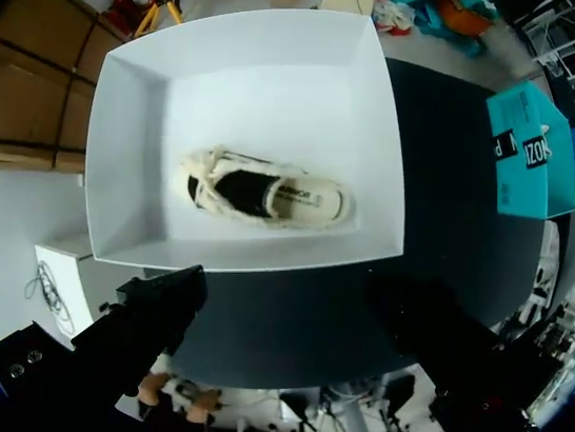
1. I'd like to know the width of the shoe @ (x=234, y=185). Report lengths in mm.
I'd estimate 78 mm.
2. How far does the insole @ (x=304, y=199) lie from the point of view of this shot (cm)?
Maybe 31.6 cm.
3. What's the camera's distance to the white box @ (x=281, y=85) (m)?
The camera is 0.339 m from the white box @ (x=281, y=85).
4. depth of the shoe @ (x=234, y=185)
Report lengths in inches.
The camera is 11.1 in from the shoe @ (x=234, y=185).
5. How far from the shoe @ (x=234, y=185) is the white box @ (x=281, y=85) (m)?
Close to 0.189 m.
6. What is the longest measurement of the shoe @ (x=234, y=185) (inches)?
Somewhere around 9.4 in.
